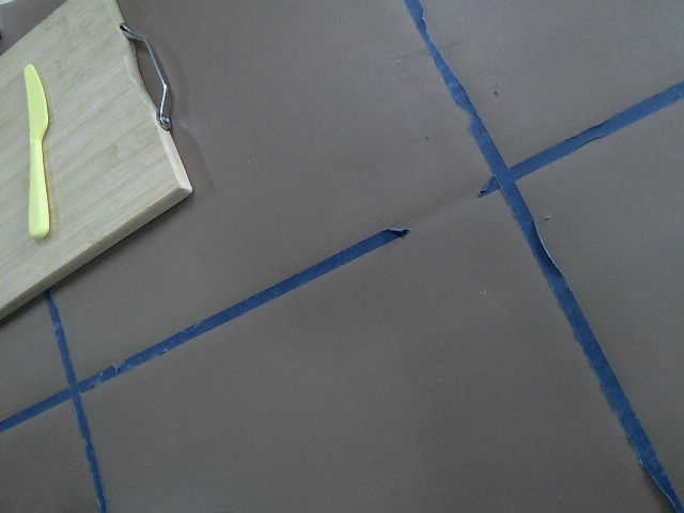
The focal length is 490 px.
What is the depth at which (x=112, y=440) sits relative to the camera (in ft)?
1.34

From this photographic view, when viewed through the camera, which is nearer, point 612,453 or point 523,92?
point 612,453

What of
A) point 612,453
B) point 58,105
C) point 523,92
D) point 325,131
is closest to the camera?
point 612,453

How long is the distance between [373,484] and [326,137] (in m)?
0.25

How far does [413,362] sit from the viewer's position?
0.34 metres

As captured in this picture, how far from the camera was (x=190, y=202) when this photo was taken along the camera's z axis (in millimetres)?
414

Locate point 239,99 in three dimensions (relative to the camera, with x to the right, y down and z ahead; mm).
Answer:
(-86, -129, 411)

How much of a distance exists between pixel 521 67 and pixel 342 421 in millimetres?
276

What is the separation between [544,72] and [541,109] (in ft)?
0.09

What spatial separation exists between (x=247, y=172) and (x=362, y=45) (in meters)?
0.13

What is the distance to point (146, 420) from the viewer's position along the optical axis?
1.317ft

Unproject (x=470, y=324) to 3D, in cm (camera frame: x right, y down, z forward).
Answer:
(8.5, 4.6, 33.0)

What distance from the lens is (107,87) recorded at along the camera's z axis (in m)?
0.44

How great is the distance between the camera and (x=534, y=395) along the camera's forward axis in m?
0.31

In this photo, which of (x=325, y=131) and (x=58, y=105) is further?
(x=58, y=105)

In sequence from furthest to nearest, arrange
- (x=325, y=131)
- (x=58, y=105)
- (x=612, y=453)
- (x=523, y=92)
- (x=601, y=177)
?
(x=58, y=105) > (x=325, y=131) > (x=523, y=92) > (x=601, y=177) > (x=612, y=453)

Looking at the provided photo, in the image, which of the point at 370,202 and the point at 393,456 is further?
the point at 370,202

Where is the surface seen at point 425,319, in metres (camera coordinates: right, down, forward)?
(0.057, 0.044, 0.339)

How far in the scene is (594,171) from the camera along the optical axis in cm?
31.7

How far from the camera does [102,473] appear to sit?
16.10 inches

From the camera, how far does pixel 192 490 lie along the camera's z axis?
381 millimetres

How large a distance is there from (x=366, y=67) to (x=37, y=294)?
35.5 cm

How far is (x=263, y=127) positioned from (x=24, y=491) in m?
0.38
